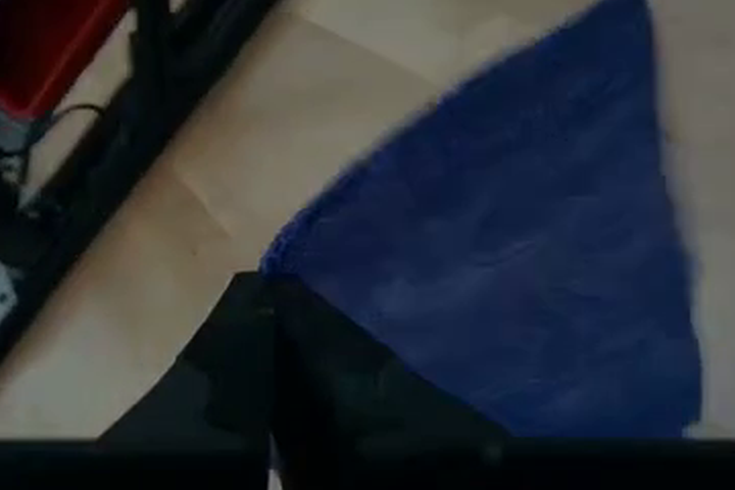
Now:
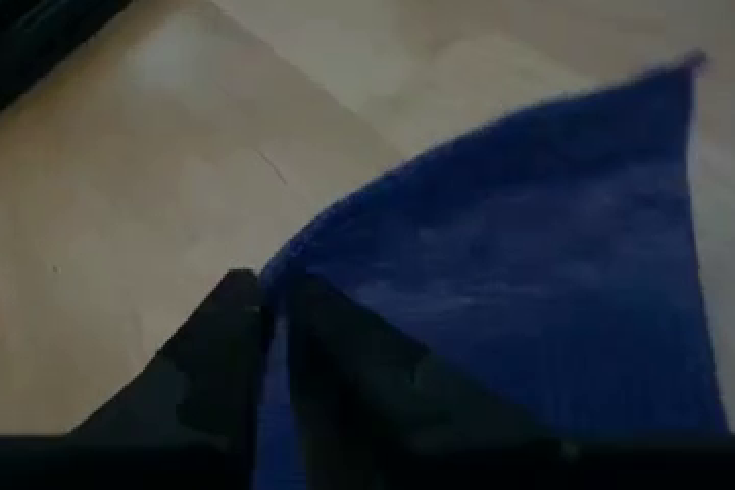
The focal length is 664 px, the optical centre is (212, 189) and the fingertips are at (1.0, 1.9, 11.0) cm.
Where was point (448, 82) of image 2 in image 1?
[476, 49]
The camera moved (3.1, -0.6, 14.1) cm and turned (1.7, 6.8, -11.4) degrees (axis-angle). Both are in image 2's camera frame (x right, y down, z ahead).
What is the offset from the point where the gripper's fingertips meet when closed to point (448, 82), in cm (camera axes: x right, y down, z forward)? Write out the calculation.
Same point in image 1: (476, 49)
Lens distortion: too large to triangulate
Estimated depth ≈ 17.2 cm
Right of the camera = (x − centre x) × depth ÷ focal length = (448 − 212) × 17.2 ÷ 664 = 6.1 cm
Down from the camera = (y − centre y) × depth ÷ focal length = (82 − 189) × 17.2 ÷ 664 = -2.8 cm
Offset = (right, down, depth) − fingertips = (6.1, -2.8, 17.2) − (1.0, 1.9, 11.0) = (5.1, -4.7, 6.2) cm
If I closed now, would that point be between the fingertips? no
